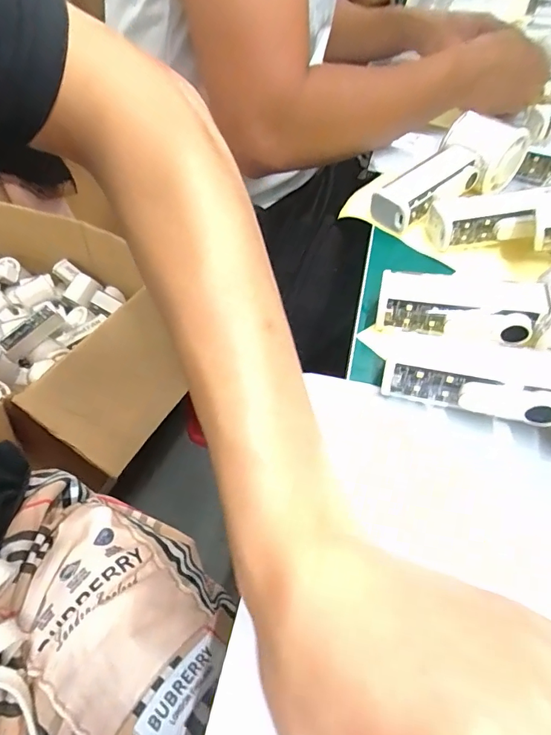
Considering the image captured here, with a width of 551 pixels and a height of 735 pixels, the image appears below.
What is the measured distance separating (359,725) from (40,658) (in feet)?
0.828

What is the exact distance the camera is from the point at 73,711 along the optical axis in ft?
0.829

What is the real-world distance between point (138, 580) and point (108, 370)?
441mm

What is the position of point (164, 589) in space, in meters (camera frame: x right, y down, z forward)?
(-0.075, 0.151, 0.302)

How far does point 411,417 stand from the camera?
0.881 feet

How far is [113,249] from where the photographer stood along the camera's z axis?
0.892m

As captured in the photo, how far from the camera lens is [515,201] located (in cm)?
34.3

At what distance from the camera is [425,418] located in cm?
26.6

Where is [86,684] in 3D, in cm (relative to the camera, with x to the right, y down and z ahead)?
(-10.9, 18.3, 25.7)

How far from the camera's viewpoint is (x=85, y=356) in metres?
0.681

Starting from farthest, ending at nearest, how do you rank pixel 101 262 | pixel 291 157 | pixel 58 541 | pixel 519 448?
pixel 101 262, pixel 291 157, pixel 58 541, pixel 519 448

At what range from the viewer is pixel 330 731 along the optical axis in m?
0.113

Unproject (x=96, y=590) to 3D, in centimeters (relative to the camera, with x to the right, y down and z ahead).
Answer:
(-11.8, 14.8, 29.4)

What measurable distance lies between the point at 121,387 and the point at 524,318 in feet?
1.889

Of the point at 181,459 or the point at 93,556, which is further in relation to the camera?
the point at 181,459

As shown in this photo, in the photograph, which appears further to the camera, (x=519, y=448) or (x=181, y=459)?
(x=181, y=459)

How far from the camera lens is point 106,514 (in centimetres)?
33.9

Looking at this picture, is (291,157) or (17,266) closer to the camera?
(291,157)

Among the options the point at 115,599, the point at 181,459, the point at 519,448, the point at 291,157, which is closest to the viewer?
the point at 519,448

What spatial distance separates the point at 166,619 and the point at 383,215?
340mm

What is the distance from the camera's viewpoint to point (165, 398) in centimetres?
69.9

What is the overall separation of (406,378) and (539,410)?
69 mm
